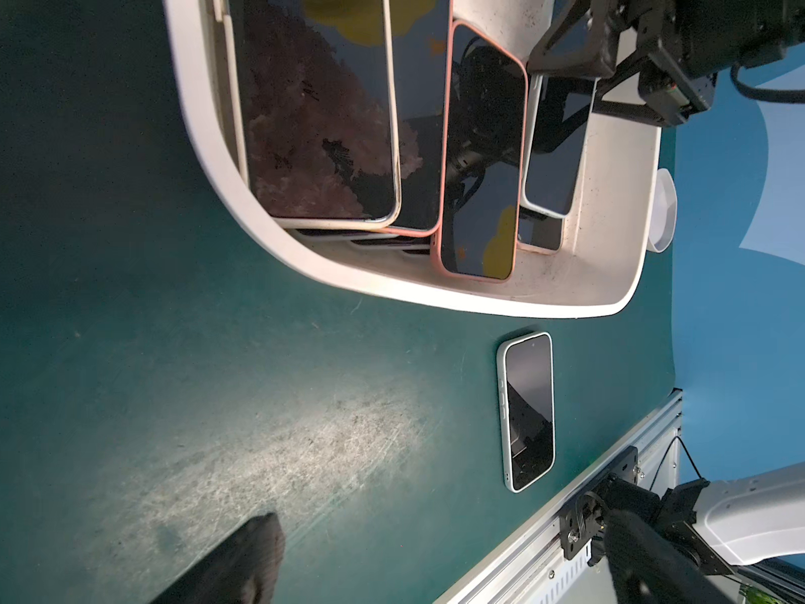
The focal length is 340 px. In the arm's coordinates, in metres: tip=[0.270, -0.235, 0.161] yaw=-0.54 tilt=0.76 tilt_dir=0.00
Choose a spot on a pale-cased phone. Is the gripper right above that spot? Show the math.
Pale-cased phone: pixel (553, 152)
Spot straight below the gripper: (295, 393)
Error right in the picture ~ 0.205 m
Error up in the picture ~ 0.167 m
Picture right, in the arm's axes = (cos(yaw), sin(yaw)) = (cos(-0.54), sin(-0.54)) = (0.858, -0.514)
Picture up, in the arm's axes = (-sin(yaw), cos(yaw)) = (0.514, 0.858)
Move = error right * picture right + error up * picture up = 0.205 * (0.858, -0.514) + 0.167 * (0.514, 0.858) = (0.262, 0.038) m
New position = tip + move = (0.270, -0.235) + (0.262, 0.038) = (0.532, -0.197) m
Length of the move = sqrt(0.262**2 + 0.038**2) = 0.265 m
Lined up (within 0.02 m)? 0.265 >= 0.02, so no
